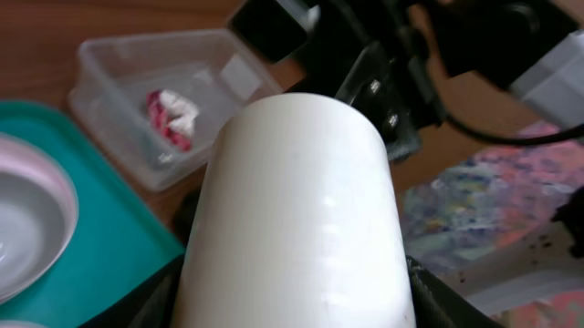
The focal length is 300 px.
Guess how far the surface at (x=45, y=248) is from the lens. [inches] Round it.
Answer: The camera is 11in from the surface at (x=45, y=248).
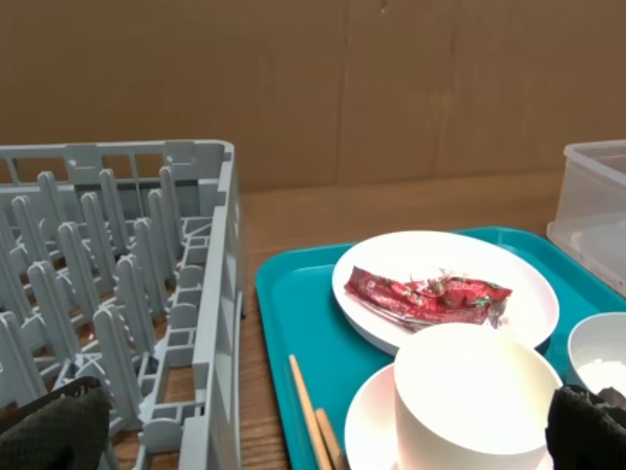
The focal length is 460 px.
Guess how far the surface at (x=135, y=158) is from the lens. [inches] Round it.
Answer: The camera is 18in from the surface at (x=135, y=158).
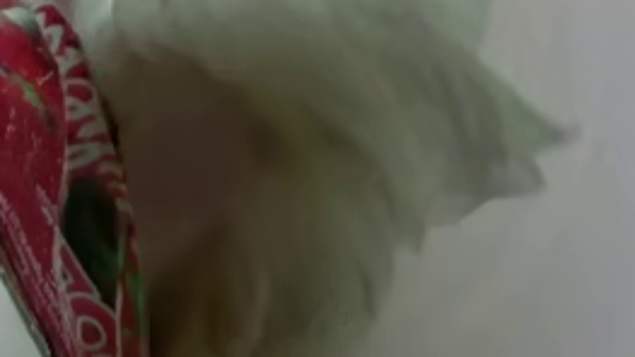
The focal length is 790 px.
Guess how far the surface at (x=261, y=281) is from the lens. [inches] Round it.
Answer: The camera is 4in from the surface at (x=261, y=281).
